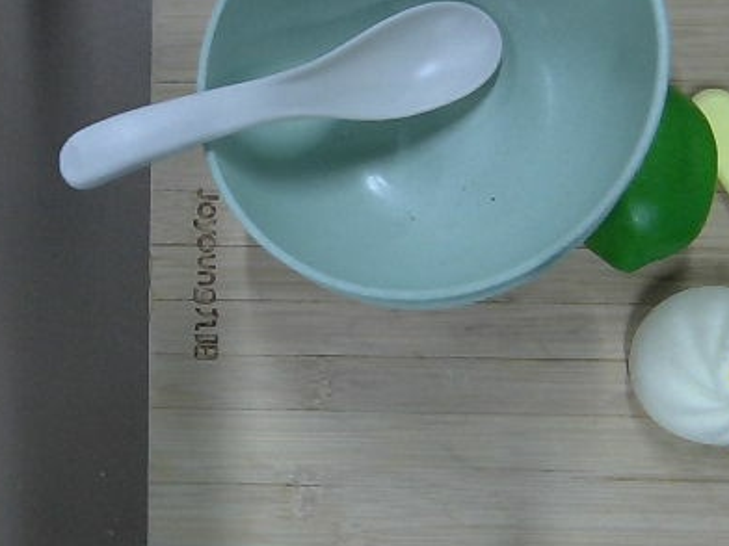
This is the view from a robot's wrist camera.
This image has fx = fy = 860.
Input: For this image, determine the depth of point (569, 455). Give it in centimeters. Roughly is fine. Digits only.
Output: 35
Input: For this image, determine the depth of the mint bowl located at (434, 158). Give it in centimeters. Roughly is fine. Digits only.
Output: 29
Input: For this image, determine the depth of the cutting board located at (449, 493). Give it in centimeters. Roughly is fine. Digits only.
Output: 35
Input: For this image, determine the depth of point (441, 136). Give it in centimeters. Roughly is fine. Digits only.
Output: 29
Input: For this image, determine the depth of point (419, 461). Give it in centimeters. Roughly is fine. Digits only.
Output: 35
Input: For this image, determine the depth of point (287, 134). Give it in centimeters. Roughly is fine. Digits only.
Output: 29
